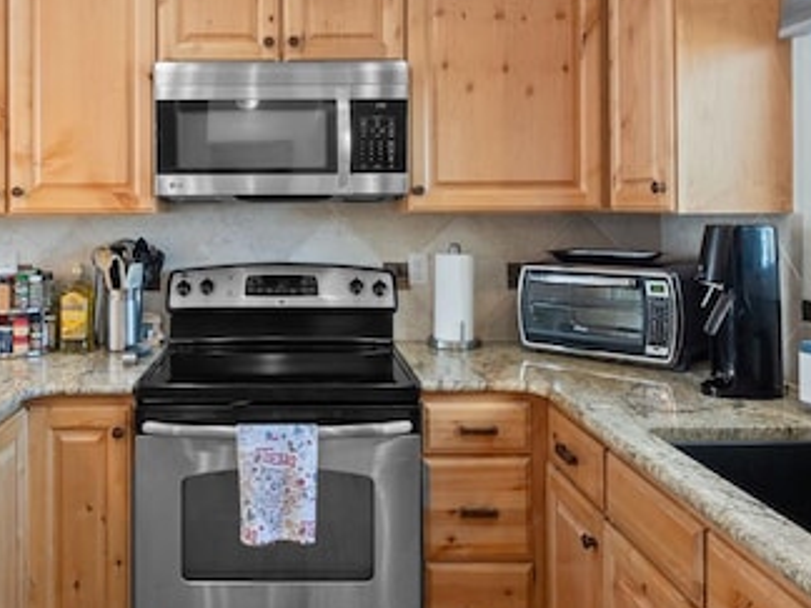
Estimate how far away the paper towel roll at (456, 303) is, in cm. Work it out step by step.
Edges: (453, 243), (453, 349)
Actual size ≈ 34.0 cm
Size in pixels = 349 − 243 = 106 px
Focal length ≈ 770 px
Depth = focal length × actual size / size in pixels = 770 × 34.0 / 106 = 247.0 cm
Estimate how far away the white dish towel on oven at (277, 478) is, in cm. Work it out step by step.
Edges: (275, 424), (275, 544)
Actual size ≈ 30.5 cm
Size in pixels = 544 − 424 = 120 px
Depth = focal length × actual size / size in pixels = 770 × 30.5 / 120 = 195.7 cm
